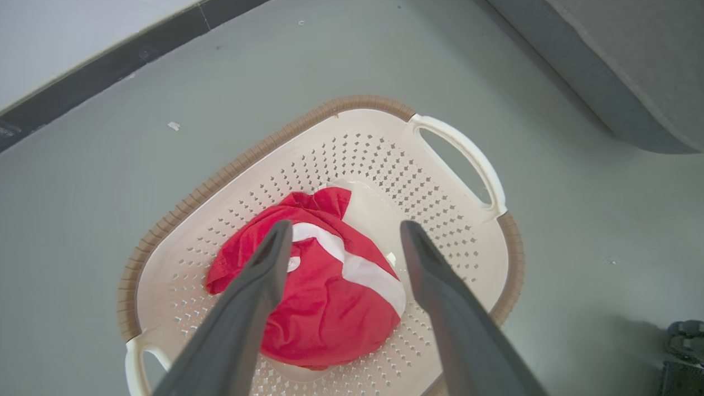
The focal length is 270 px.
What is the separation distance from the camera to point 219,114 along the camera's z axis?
15.46 inches

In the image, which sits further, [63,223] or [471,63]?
[471,63]

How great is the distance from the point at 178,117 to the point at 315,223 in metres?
0.260

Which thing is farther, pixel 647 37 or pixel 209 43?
pixel 209 43

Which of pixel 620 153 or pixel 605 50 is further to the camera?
pixel 620 153

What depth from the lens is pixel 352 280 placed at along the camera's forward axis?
326mm

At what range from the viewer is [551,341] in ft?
1.215

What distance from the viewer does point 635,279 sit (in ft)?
1.336

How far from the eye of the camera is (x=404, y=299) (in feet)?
1.067

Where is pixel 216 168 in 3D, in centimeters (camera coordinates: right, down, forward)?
(-18.5, -4.1, 37.3)

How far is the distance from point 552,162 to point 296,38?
0.465m

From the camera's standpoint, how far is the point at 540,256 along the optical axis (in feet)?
1.295

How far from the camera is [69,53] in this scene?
1.037 feet

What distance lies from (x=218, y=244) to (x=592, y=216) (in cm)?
53.7

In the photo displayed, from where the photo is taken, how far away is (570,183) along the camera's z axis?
432 millimetres

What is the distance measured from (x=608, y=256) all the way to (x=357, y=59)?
1.645ft

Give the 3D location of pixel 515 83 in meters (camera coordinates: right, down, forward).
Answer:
(0.289, -0.202, 0.473)
